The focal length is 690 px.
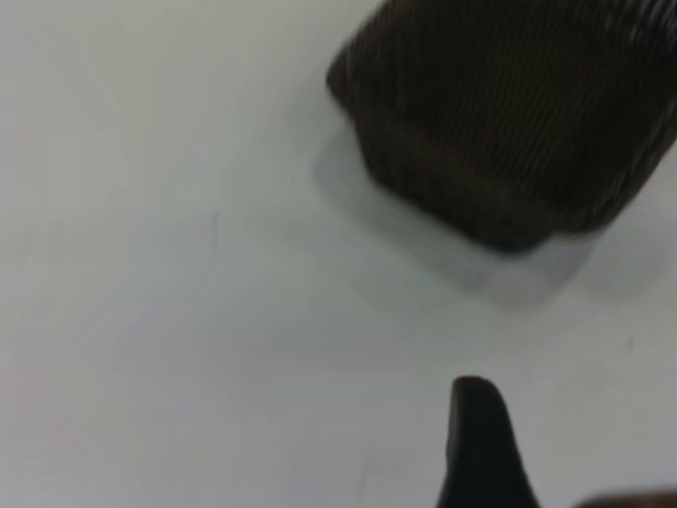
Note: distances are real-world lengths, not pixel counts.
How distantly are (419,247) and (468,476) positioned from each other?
41.8 cm

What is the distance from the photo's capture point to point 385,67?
0.470 meters

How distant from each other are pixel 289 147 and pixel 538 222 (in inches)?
8.98

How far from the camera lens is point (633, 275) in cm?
49.4

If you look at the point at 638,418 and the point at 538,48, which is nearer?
the point at 638,418

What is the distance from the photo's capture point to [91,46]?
0.600 m

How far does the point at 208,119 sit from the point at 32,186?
14.2 cm

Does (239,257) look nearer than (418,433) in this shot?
No

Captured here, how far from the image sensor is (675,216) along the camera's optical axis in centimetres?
51.7

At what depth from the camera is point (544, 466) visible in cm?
43.1

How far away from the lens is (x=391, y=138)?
0.421 m

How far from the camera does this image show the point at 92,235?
51.1cm

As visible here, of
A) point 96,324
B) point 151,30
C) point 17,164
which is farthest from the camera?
point 151,30

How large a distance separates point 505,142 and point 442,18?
10.6cm

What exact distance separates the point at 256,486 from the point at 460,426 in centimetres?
34.7

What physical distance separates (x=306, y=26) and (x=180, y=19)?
0.109m

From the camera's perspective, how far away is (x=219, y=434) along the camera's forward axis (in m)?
0.441

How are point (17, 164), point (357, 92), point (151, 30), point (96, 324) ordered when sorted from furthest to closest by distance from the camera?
point (151, 30) > point (17, 164) > point (96, 324) > point (357, 92)

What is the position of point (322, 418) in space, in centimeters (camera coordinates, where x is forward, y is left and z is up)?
(44.6, 1.0, -10.6)

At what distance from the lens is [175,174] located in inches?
21.14

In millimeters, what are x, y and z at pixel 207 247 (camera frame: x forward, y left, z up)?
(506, 95, 4)

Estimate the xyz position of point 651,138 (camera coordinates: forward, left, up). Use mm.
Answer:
(417, -186, 69)

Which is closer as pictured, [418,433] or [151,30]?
[418,433]
